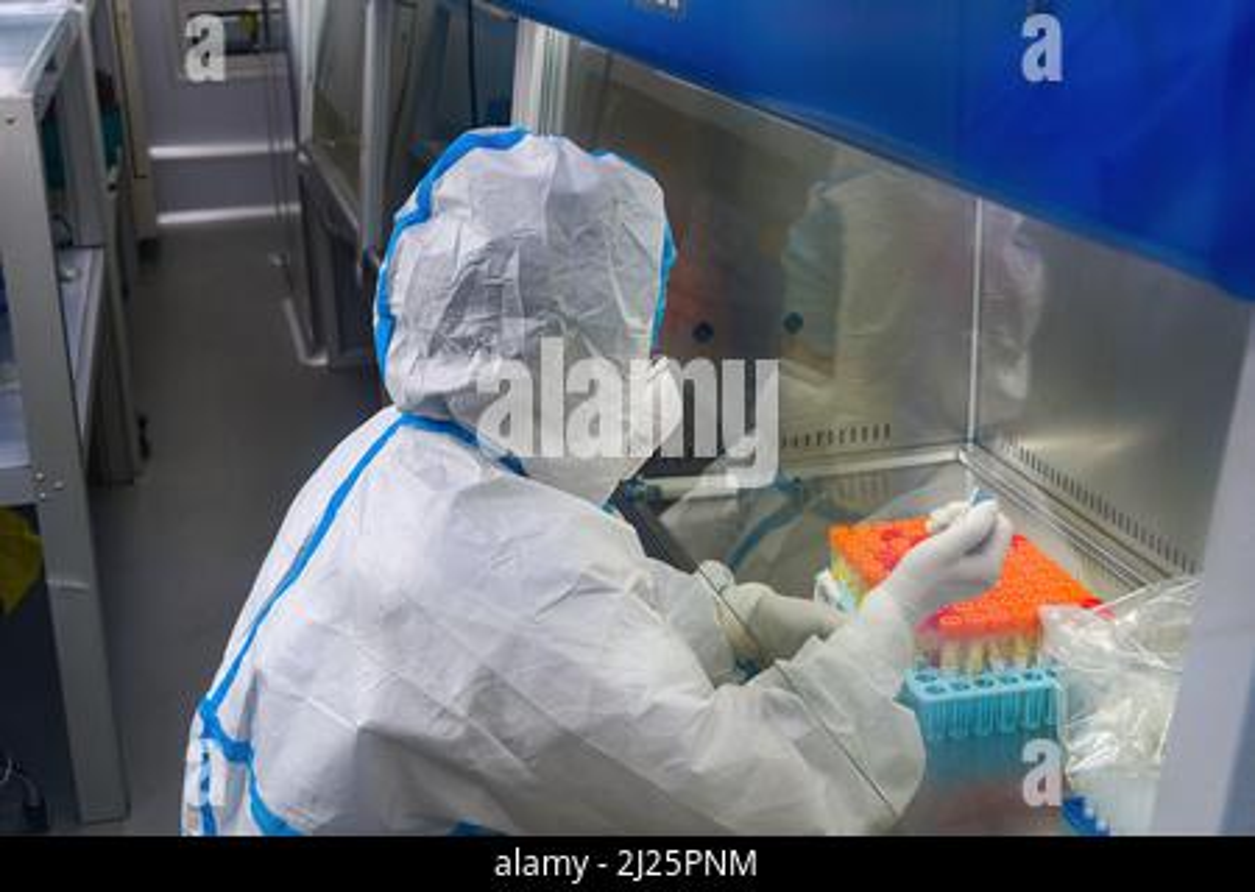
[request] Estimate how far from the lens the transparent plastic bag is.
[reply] Around 1.54 metres
